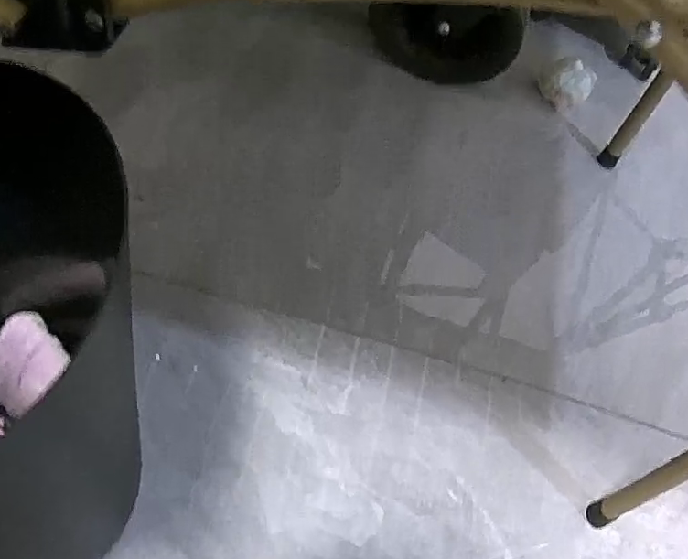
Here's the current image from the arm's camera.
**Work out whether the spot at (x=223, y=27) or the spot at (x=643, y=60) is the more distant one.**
the spot at (x=643, y=60)

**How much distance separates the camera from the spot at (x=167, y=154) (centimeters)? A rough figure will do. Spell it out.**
sixty-two centimetres

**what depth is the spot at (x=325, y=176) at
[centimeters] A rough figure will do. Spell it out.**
sixty-four centimetres

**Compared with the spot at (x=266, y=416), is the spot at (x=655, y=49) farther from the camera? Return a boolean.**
false

